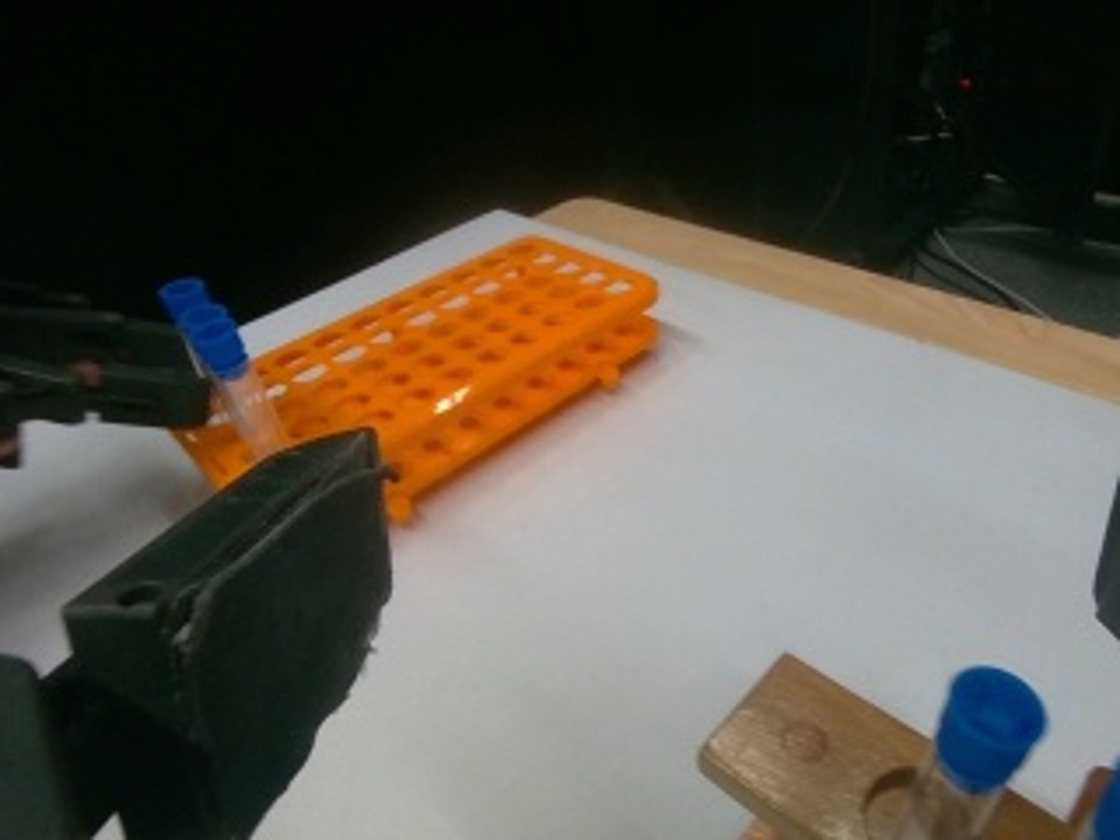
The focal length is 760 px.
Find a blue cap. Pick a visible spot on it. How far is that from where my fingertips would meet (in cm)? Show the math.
Where the fingertips would meet: at (723, 463), depth ≈ 11.2 cm
Blue cap: at (992, 726), depth ≈ 12.8 cm
Forward = object depth - fingertip depth = 12.8 - 11.2 = 1.6 cm
Right of the fingertips ≈ 4.7 cm
Down from the fingertips ≈ 4.6 cm
Distance = √(forward² + right² + down²) = √(1.6² + 4.7² + 4.6²) = 6.8 cm
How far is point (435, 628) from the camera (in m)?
0.31
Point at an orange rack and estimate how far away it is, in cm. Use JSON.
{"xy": [446, 365], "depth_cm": 38.2}
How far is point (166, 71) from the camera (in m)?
0.95
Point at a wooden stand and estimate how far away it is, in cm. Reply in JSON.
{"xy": [810, 757], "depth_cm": 16.7}
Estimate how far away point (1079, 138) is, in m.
1.53
